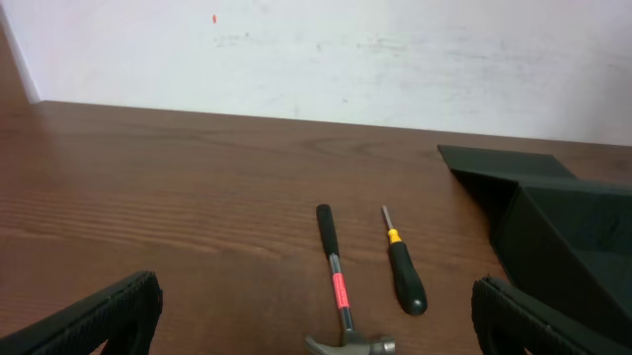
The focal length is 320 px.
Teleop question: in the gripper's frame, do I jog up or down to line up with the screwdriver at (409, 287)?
Down.
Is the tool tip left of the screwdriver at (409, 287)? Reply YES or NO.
YES.
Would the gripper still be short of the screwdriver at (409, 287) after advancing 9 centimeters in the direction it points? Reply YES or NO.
YES.
